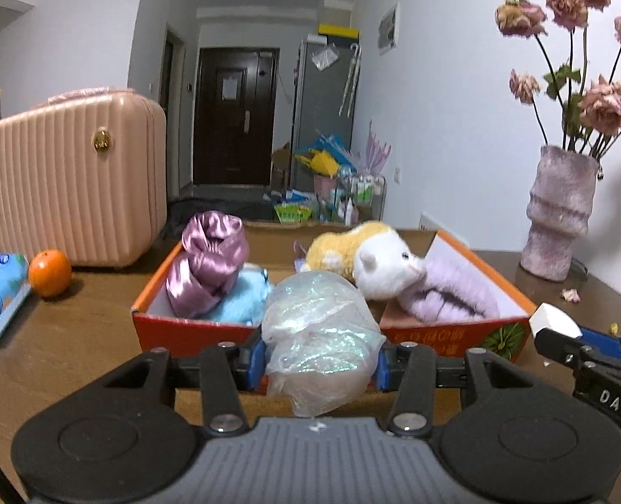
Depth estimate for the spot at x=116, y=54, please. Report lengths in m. approx. 1.825 meters
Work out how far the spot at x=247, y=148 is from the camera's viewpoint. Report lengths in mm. approx. 4418 millimeters
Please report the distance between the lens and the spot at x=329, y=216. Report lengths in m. approx. 2.361 meters
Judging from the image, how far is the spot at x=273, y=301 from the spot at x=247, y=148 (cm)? approx. 464.4 centimeters
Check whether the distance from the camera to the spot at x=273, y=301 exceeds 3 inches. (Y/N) Y
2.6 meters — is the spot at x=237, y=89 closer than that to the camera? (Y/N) N
